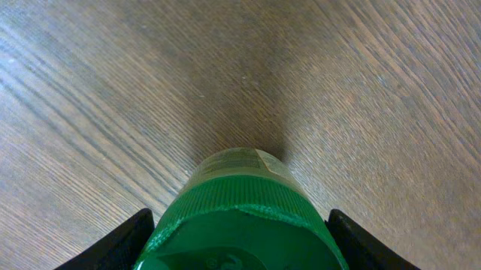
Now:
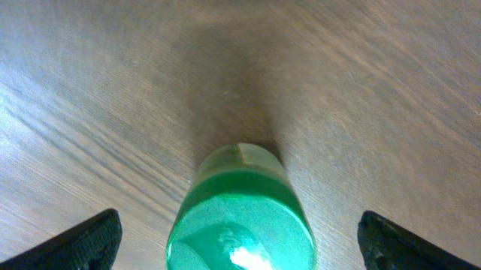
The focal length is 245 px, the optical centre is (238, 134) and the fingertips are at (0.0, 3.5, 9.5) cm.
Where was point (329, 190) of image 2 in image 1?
[336, 201]
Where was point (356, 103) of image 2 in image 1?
[383, 112]
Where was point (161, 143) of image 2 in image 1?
[161, 125]
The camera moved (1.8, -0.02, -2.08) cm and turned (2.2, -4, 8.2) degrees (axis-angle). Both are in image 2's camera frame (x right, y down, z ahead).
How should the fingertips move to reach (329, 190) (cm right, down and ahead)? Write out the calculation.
In image 1: (336, 201)
Lens distortion: small
With the camera's turn undone = (336, 201) rotated by (-2.2, 4, -8.2) degrees = (367, 197)
Shift in x = 367 - 329 = 38 px
Pixels from centre = 367 - 238 = 129 px
Depth = (focal length * move right - pixels from centre * move ahead) / shift = (245 * 1.8 - 129 * (-2.08)) / 38 = (441 - (-268.32)) / 38 = 709.32 / 38 = 18.7 cm
Right of the camera = (x - centre x) * depth / focal length = (329 - 238) * 18.7 / 245 = 6.9 cm
Down from the camera = (y - centre y) * depth / focal length = (190 - 134) * 18.7 / 245 = 4.3 cm
Offset = (right, down, depth) - fingertips = (6.9, 4.3, 18.7) - (0.0, 3.5, 9.5) = (6.9, 0.8, 9.2) cm
Is that point where the fingertips would close? no
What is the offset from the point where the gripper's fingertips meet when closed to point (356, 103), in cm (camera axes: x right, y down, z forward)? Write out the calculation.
In image 1: (383, 112)
Lens distortion: small
With the camera's turn undone = (383, 112) rotated by (-2.2, 4, -8.2) degrees = (402, 98)
Shift in x = 402 - 356 = 46 px
Pixels from centre = 402 - 238 = 164 px
Depth = (focal length * move right - pixels from centre * move ahead) / shift = (245 * 1.8 - 164 * (-2.08)) / 46 = (441 - (-341.12)) / 46 = 782.12 / 46 = 17.0 cm
Right of the camera = (x - centre x) * depth / focal length = (356 - 238) * 17.0 / 245 = 8.2 cm
Down from the camera = (y - centre y) * depth / focal length = (103 - 134) * 17.0 / 245 = -2.2 cm
Offset = (right, down, depth) - fingertips = (8.2, -2.2, 17.0) - (0.0, 3.5, 9.5) = (8.2, -5.7, 7.5) cm
Is that point where the fingertips would close? no
